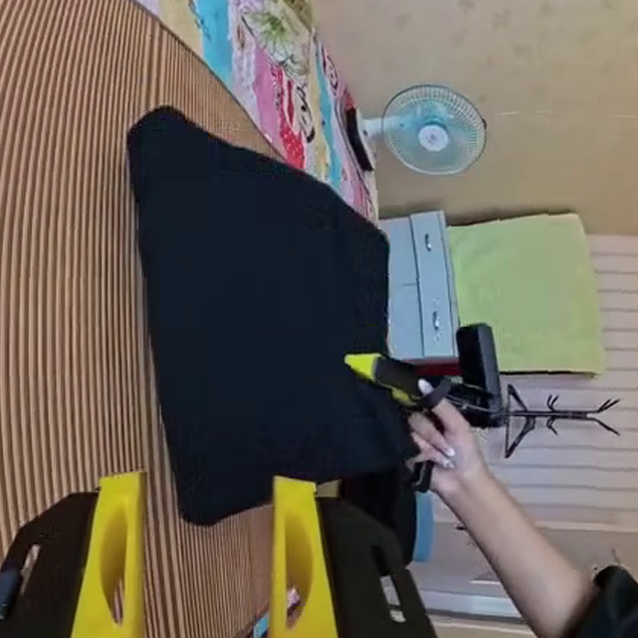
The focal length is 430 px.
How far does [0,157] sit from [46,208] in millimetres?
60

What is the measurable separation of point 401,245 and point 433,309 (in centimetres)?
45.8

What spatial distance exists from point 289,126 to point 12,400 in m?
0.950

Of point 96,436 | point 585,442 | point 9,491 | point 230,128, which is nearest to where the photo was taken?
point 9,491

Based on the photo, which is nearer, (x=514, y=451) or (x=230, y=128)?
(x=230, y=128)

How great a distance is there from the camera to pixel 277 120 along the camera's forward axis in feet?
3.166

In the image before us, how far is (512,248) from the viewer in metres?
2.797

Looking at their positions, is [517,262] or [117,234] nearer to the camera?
[117,234]

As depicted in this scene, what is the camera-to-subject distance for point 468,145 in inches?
64.82

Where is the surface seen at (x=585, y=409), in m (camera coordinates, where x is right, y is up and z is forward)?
(1.843, -0.447, 2.689)

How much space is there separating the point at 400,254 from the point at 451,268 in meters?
0.329

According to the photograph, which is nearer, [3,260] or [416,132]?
[3,260]

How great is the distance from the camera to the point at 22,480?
0.779 feet

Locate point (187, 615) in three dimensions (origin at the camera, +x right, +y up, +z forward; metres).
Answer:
(-0.136, -0.318, 0.370)

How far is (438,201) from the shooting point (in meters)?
2.760

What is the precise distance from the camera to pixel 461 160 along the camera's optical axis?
1698 mm

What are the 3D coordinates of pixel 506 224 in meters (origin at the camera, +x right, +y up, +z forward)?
(1.234, 0.690, 2.837)

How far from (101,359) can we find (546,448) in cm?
304.0

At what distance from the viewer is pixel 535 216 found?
2789 mm

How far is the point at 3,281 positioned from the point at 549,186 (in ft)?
9.321

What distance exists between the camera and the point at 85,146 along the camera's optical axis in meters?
0.378

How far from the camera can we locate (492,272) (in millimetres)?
2803

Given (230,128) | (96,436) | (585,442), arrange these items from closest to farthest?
(96,436) → (230,128) → (585,442)
